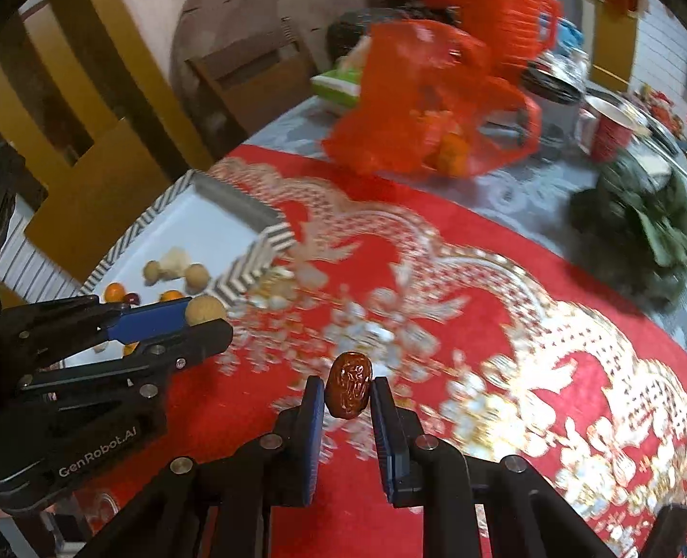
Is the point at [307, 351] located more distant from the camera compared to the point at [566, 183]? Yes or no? No.
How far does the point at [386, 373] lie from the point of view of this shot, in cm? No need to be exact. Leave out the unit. 20
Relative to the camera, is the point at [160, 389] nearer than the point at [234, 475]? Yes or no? No.
